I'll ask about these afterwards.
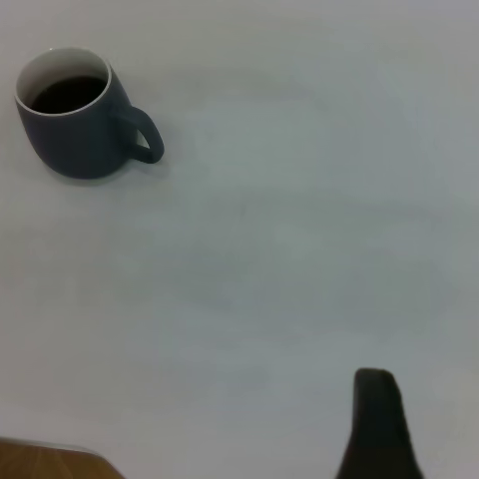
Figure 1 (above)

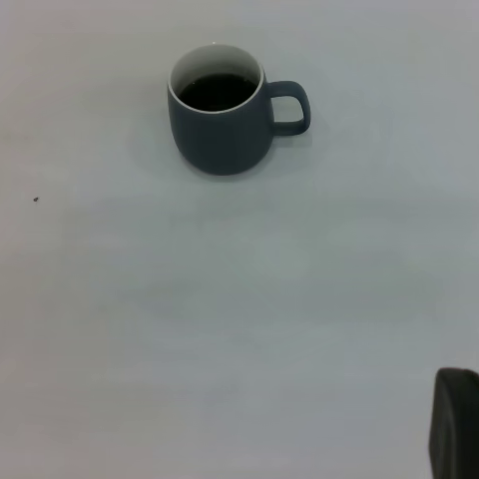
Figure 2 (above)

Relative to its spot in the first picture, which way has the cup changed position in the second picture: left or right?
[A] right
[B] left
[A]

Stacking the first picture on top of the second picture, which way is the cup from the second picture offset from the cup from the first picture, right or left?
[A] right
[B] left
[A]

